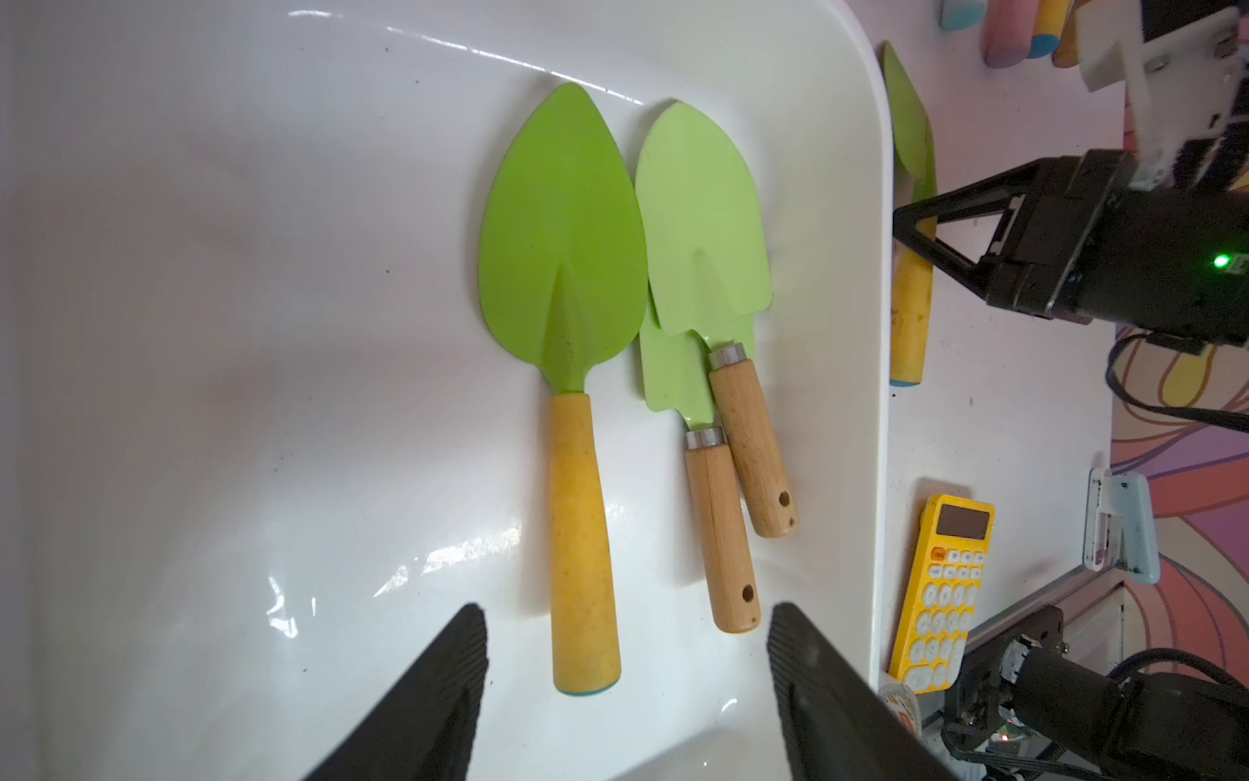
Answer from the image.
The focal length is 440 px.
Q: Measuring how far the yellow handle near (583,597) is from the calculator, with the tape's end hooked on the yellow handle, which way does the tape run across the photo: right or left?
A. left B. right
A: B.
Q: If the yellow handle were nudged slightly to the left from the camera's view, would the yellow handle and the calculator end up further apart or closer together?
A. closer together B. further apart
A: B.
Q: If the true camera distance of the shovel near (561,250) were mistakenly recorded as the distance of the calculator, would the recorded value for the calculator be too high or too low?
A. too low B. too high
A: A.
